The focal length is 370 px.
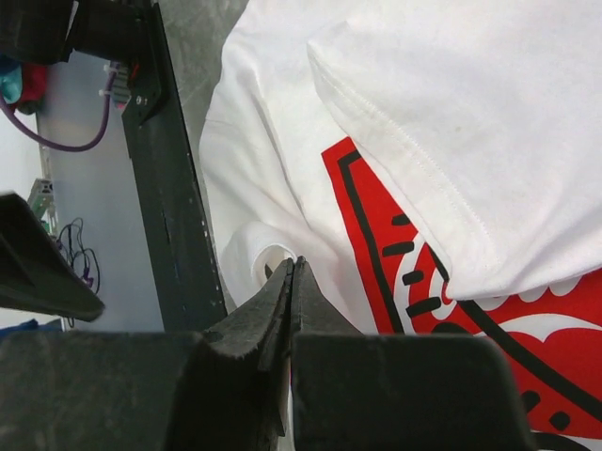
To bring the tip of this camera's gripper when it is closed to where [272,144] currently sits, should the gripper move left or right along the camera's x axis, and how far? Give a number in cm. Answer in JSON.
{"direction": "left", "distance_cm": 2.2}

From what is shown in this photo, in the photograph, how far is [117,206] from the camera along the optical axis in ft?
1.642

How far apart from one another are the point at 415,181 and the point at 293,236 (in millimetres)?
85

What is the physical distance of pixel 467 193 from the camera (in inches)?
7.03

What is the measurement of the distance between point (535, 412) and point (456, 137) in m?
0.132

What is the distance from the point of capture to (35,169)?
2.779ft

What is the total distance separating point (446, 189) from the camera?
18.6cm

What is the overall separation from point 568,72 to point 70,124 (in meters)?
0.747

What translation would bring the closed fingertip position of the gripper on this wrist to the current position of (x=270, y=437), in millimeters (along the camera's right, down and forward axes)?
(-3, 27, -71)

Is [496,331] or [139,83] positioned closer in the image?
[496,331]

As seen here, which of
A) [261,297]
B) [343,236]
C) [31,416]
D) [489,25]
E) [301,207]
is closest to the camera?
[31,416]

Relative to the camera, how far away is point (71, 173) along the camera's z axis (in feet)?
2.133

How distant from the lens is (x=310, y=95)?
253 mm

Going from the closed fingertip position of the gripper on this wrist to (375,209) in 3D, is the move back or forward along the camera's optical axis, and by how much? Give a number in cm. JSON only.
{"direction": "forward", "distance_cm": 7.1}

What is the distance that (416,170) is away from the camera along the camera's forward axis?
0.197 meters

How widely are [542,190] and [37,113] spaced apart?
102.0 cm

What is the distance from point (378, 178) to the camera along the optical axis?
21.9cm

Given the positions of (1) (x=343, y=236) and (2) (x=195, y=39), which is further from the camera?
(2) (x=195, y=39)

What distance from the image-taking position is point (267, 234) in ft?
0.787

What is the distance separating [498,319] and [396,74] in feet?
0.454

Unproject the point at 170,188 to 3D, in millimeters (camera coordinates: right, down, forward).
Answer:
(-146, -37, 391)

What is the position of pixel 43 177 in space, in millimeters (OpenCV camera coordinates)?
(-576, -101, 795)

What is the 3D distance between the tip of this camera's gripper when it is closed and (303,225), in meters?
0.102

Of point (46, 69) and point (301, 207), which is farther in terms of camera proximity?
point (46, 69)

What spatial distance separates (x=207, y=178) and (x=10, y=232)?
0.518 ft

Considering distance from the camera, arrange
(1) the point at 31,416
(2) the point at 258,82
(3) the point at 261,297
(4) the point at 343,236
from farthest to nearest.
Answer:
1. (2) the point at 258,82
2. (4) the point at 343,236
3. (3) the point at 261,297
4. (1) the point at 31,416

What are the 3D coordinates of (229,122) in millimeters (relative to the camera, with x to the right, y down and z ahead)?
(-66, -85, 310)
